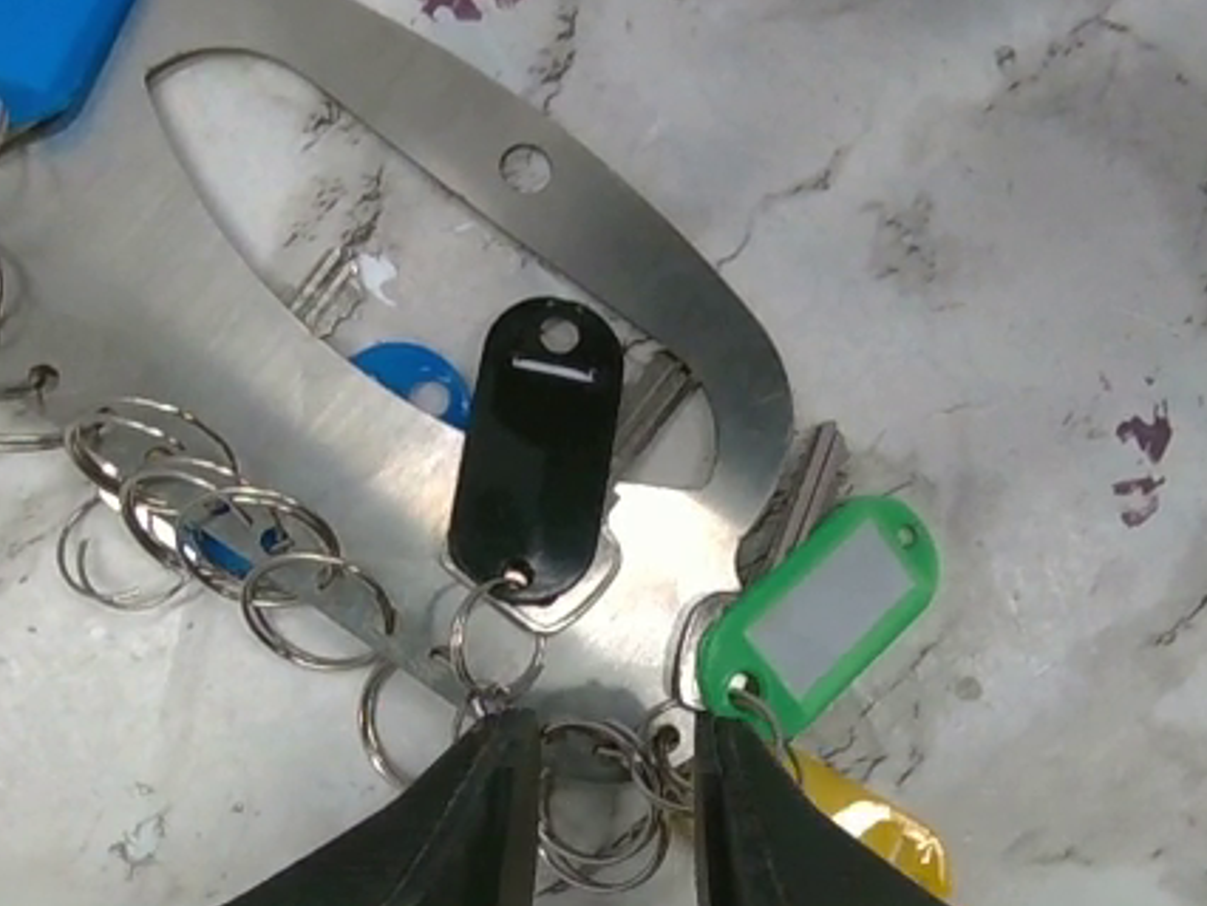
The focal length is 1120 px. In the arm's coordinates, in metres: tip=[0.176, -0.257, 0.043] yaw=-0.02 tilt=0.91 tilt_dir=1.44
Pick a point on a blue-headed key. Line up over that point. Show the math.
Blue-headed key: pixel (29, 18)
Spot straight below the gripper: (601, 725)
Offset right in the picture ≈ -0.083 m
Offset up in the picture ≈ 0.102 m
Picture right, in the arm's axes = (cos(yaw), sin(yaw)) = (cos(-0.02), sin(-0.02)) = (1.000, -0.020)
Picture up, in the arm's axes = (-sin(yaw), cos(yaw)) = (0.020, 1.000)
Move = offset right * picture right + offset up * picture up = -0.083 * (1.000, -0.020) + 0.102 * (0.020, 1.000) = (-0.081, 0.104) m
Goal = tip + move = (0.176, -0.257) + (-0.081, 0.104) = (0.095, -0.153) m
Length of the move = sqrt((-0.081)^2 + 0.104^2) = 0.132 m
Already lined up (within 0.02 m)? 0.132 >= 0.02, so no
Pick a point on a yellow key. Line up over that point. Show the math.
Yellow key: pixel (899, 833)
Spot straight below the gripper: (601, 725)
Offset right in the picture ≈ 0.049 m
Offset up in the picture ≈ -0.018 m
Picture right, in the arm's axes = (cos(yaw), sin(yaw)) = (cos(-0.02), sin(-0.02)) = (1.000, -0.020)
Picture up, in the arm's axes = (-sin(yaw), cos(yaw)) = (0.020, 1.000)
Move = offset right * picture right + offset up * picture up = 0.049 * (1.000, -0.020) + (-0.018) * (0.020, 1.000) = (0.049, -0.019) m
Goal = tip + move = (0.176, -0.257) + (0.049, -0.019) = (0.225, -0.276) m
Length of the move = sqrt(0.049^2 + (-0.019)^2) = 0.053 m
Already lined up (within 0.02 m)? 0.053 >= 0.02, so no
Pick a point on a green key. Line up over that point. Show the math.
Green key: pixel (842, 598)
Spot straight below the gripper: (601, 725)
Offset right in the picture ≈ 0.039 m
Offset up in the picture ≈ 0.021 m
Picture right, in the arm's axes = (cos(yaw), sin(yaw)) = (cos(-0.02), sin(-0.02)) = (1.000, -0.020)
Picture up, in the arm's axes = (-sin(yaw), cos(yaw)) = (0.020, 1.000)
Move = offset right * picture right + offset up * picture up = 0.039 * (1.000, -0.020) + 0.021 * (0.020, 1.000) = (0.039, 0.020) m
Goal = tip + move = (0.176, -0.257) + (0.039, 0.020) = (0.215, -0.237) m
Length of the move = sqrt(0.039^2 + 0.020^2) = 0.044 m
Already lined up (within 0.02 m)? 0.044 >= 0.02, so no
